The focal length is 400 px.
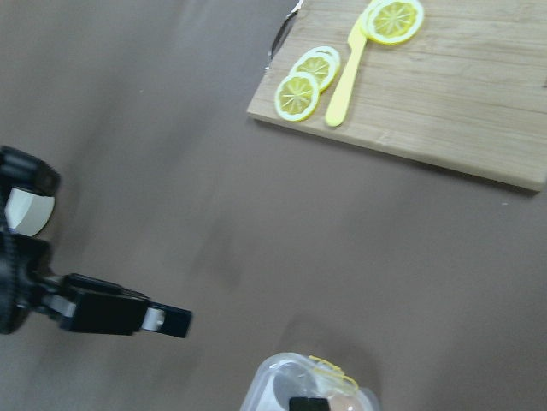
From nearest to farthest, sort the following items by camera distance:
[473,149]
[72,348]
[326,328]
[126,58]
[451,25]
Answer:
[473,149] < [326,328] < [451,25] < [72,348] < [126,58]

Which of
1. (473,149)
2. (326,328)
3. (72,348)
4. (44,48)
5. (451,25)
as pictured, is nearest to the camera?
(473,149)

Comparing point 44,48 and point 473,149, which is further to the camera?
point 44,48

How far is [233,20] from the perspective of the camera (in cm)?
56.1

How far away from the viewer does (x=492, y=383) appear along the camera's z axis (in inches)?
11.86

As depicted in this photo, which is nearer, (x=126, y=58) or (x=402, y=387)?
(x=402, y=387)

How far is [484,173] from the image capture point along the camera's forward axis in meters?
0.342

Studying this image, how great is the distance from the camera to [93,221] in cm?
55.9

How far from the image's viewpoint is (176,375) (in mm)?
429

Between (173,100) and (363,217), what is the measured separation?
0.331 m

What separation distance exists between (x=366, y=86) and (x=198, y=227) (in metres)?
0.251

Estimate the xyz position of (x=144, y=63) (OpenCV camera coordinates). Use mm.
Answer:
(-201, -218, 613)

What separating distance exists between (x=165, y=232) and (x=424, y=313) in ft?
1.042

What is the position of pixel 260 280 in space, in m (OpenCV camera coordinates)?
(-0.015, 0.081, 0.422)

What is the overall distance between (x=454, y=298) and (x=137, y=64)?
552mm

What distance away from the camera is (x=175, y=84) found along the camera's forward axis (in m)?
0.572

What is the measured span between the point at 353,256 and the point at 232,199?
165 mm

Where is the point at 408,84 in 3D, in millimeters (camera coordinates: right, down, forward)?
(135, -120, 396)

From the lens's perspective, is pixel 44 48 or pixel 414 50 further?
pixel 44 48

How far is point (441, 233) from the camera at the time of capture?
13.85 inches

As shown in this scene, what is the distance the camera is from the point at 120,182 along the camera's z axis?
1.838 feet

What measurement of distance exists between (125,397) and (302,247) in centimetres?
26.6

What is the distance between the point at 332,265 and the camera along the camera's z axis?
390 millimetres
